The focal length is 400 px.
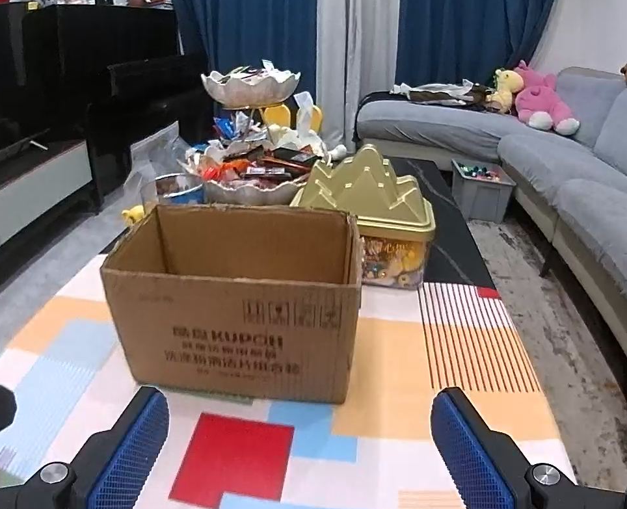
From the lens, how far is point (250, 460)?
32.6cm

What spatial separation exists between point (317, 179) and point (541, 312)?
3.323 feet

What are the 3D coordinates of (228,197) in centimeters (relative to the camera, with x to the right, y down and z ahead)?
(-13.7, -9.3, 63.7)

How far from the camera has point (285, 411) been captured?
0.379 metres

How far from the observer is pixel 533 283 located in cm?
132.8

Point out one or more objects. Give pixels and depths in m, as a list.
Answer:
- gold tin (379, 209): 0.536 m

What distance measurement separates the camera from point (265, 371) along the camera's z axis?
14.42 inches

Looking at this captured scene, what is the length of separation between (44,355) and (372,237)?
469 mm

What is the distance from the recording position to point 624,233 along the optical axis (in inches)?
32.26

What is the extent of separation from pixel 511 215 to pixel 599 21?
5.491 feet

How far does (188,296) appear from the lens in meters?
0.325

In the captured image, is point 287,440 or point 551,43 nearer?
point 287,440

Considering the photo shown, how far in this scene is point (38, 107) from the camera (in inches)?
60.28

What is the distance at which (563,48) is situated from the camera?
7.370ft

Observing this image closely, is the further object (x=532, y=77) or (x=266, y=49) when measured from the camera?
(x=266, y=49)

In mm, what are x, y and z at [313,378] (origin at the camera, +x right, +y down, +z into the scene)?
(0, 117, 367)

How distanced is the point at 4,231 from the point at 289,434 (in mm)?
1420

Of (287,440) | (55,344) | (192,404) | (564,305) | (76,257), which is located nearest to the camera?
(287,440)
